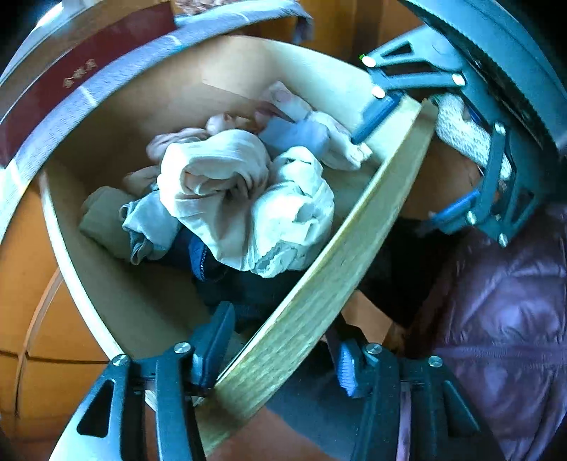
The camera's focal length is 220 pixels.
Question: Which is the more distant of the point at (231, 378) and the point at (125, 161)?
A) the point at (231, 378)
B) the point at (125, 161)
Answer: B

Question: The point at (202, 114) is less than 0.11 m from camera, true?
A) Yes
B) No
Answer: B

Question: Tell me which of the point at (135, 150) and the point at (366, 385) sits nearer to the lens.
A) the point at (366, 385)
B) the point at (135, 150)
Answer: A

Question: Checking: how far is the point at (316, 99) from my camera right now?
A) 0.054 m
B) 0.114 m
C) 0.239 m
Answer: C

Question: Report the depth value at the point at (353, 342).
A) 0.084 m
B) 0.051 m
C) 0.031 m
D) 0.140 m
Answer: A

Question: dist the point at (125, 161) to the point at (135, 150)?
A) 0.023 m
B) 0.171 m
C) 0.087 m
D) 0.045 m
Answer: A

